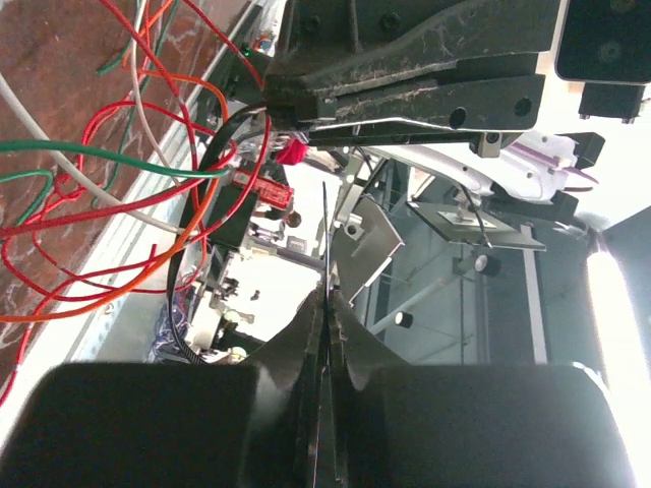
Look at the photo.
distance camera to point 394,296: 421 centimetres.
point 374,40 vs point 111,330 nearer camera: Point 374,40.
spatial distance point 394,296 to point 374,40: 416 centimetres.
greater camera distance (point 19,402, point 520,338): Point 520,338.
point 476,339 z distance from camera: 329 centimetres.
